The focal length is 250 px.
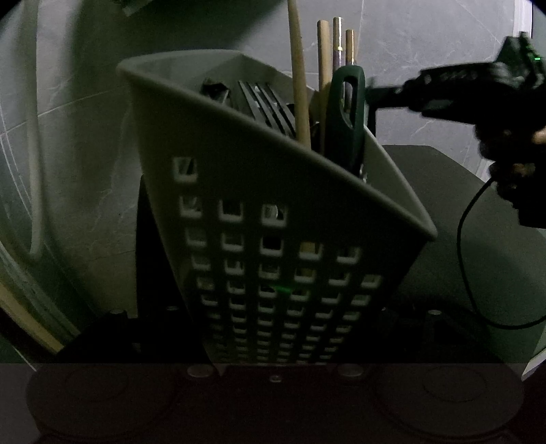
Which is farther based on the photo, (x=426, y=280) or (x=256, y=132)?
(x=426, y=280)

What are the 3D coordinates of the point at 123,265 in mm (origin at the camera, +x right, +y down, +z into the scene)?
(-316, 67, 462)

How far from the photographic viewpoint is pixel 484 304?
20.5 cm

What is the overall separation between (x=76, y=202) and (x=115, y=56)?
0.246 m

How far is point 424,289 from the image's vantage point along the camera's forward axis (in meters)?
0.221

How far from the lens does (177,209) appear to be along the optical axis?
61mm

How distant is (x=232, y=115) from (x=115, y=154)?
1.256 feet

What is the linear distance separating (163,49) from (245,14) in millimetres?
127

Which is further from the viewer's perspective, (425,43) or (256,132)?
(425,43)

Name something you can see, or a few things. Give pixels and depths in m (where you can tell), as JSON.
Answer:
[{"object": "utensil basket", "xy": [259, 239]}, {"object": "dark desk", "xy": [461, 191], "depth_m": 0.395}]

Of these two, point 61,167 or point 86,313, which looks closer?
point 61,167

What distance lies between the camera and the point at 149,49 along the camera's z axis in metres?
0.249

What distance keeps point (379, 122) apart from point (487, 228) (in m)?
0.308

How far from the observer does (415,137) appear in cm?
54.5

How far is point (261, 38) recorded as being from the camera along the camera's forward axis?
299 mm

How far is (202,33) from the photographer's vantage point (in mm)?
264

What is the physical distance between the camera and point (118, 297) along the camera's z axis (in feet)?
1.671

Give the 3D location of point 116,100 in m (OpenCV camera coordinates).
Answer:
(-0.227, -0.187, 0.276)
